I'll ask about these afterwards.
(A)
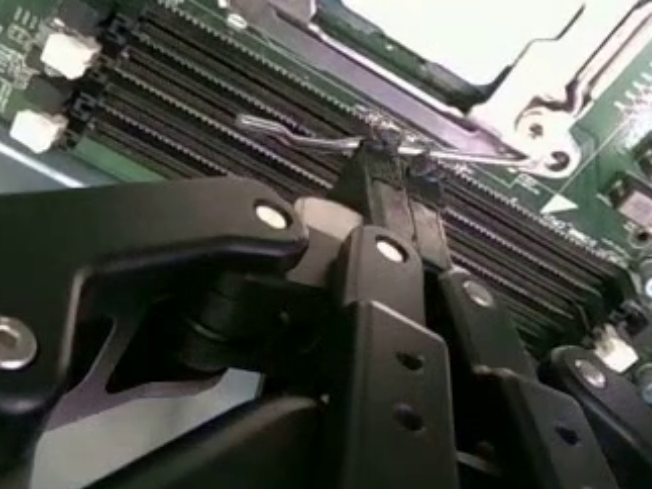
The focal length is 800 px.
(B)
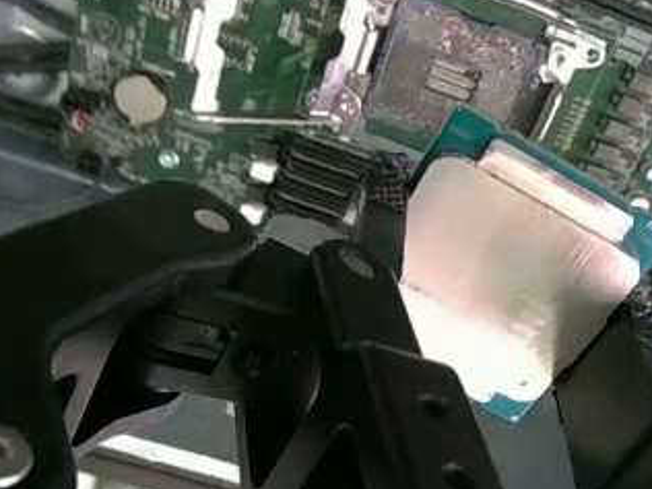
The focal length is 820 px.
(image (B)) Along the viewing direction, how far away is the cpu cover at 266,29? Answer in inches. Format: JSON {"result_in": 12.9}
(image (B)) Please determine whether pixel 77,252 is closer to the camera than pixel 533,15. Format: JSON {"result": true}
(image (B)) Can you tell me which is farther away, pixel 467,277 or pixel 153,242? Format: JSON {"result": "pixel 467,277"}
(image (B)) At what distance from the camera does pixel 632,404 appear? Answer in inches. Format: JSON {"result_in": 5.0}
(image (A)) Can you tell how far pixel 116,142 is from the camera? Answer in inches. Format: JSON {"result_in": 7.3}
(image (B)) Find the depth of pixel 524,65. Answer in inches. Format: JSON {"result_in": 12.4}
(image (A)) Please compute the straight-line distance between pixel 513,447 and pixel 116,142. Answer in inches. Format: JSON {"result_in": 5.0}
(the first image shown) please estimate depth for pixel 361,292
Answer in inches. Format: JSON {"result_in": 4.1}
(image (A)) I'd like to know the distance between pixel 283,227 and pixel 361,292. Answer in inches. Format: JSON {"result_in": 0.6}
